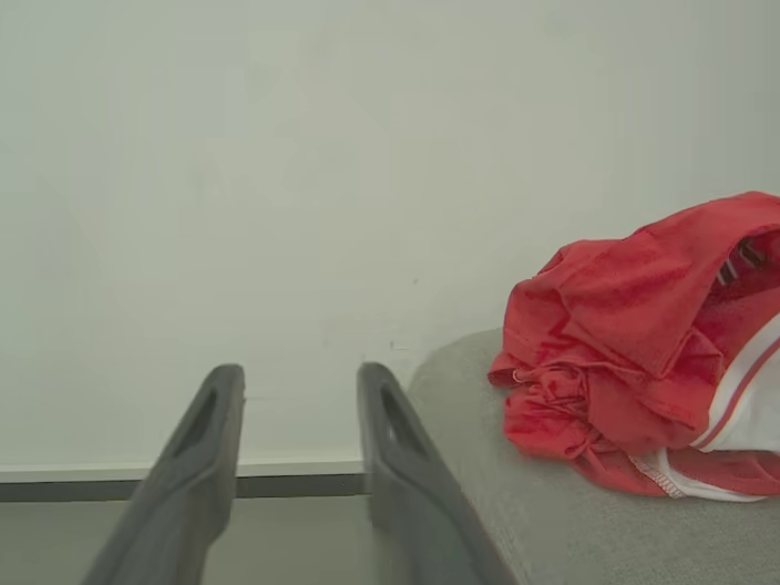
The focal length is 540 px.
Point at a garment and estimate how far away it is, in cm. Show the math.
Pixel: (680, 332)
Endpoints: (662, 494), (680, 212)
Apparent size = sqrt((680 - 662)^2 + (494 - 212)^2) = 283 px
Actual size ≈ 16.0 cm
Depth = focal length * actual size / apparent size = 540 * 16.0 / 283 = 30.5 cm
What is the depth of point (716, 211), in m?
0.28
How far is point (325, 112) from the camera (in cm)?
59.8
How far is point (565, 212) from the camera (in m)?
0.64
